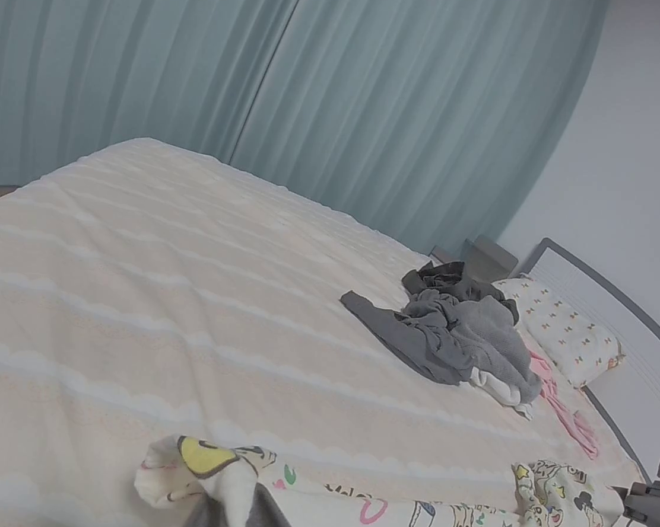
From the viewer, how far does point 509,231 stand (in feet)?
6.583

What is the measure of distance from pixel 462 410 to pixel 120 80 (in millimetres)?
1458

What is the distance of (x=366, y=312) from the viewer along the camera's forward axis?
17.20 inches

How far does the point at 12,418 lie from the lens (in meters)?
0.087

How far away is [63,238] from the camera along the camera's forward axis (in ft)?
0.785

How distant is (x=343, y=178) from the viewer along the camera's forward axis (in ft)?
4.820

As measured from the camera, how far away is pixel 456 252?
196.8 cm

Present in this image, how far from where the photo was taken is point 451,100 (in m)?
1.470

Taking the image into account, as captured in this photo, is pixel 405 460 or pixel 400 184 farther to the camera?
pixel 400 184

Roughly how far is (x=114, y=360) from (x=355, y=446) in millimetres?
191

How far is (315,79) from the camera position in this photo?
123.2cm

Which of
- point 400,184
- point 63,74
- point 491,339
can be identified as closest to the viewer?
point 491,339

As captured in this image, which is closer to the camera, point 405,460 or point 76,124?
point 405,460

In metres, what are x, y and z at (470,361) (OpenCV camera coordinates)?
(0.204, 0.128, 0.424)

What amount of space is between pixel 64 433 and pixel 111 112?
1355mm

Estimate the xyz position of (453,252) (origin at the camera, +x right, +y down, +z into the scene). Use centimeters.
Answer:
(76.6, -8.4, 195.4)

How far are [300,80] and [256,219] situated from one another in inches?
35.82

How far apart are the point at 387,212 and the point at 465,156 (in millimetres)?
532

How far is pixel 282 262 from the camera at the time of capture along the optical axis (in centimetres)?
46.8

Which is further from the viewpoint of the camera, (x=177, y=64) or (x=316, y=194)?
(x=316, y=194)

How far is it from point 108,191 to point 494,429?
2.149ft

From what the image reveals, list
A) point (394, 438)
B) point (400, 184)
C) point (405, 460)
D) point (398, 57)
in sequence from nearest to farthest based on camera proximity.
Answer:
point (405, 460), point (394, 438), point (398, 57), point (400, 184)

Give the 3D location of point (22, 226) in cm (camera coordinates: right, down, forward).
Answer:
(-30.9, -5.6, 21.9)
